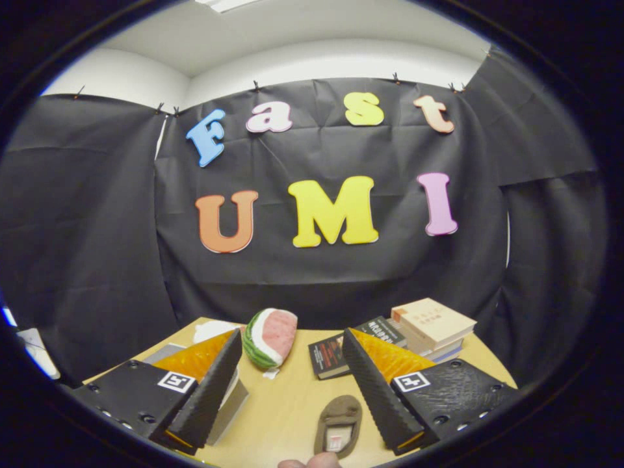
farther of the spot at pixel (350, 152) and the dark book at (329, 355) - The spot at pixel (350, 152)
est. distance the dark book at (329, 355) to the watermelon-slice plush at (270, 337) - 180 mm
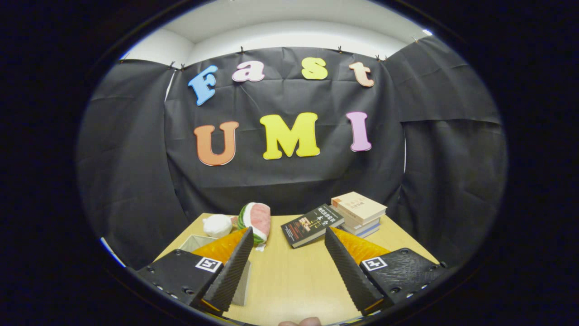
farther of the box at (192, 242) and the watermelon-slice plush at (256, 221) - The watermelon-slice plush
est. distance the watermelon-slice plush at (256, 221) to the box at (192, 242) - 309 mm
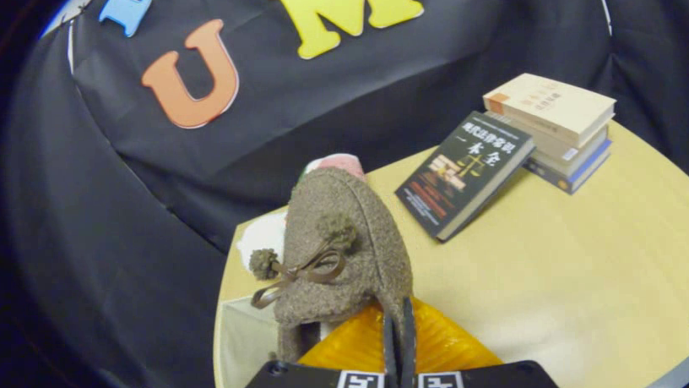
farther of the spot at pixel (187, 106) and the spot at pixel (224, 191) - The spot at pixel (224, 191)
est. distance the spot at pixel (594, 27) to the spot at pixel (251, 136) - 1251 mm
